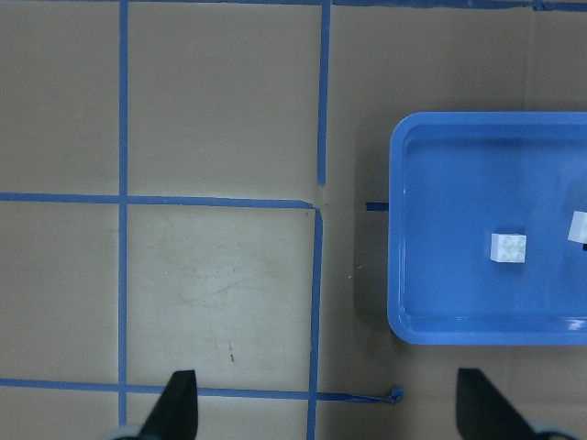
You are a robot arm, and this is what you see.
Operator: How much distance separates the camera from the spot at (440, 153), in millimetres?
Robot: 503
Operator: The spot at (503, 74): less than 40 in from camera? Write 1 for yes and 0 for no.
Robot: 1
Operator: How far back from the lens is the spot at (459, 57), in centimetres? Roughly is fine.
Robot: 50
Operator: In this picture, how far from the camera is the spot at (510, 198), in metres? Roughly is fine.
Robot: 0.51
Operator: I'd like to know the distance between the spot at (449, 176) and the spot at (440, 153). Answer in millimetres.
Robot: 29
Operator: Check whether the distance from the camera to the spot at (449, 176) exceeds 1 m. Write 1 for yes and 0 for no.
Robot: 0
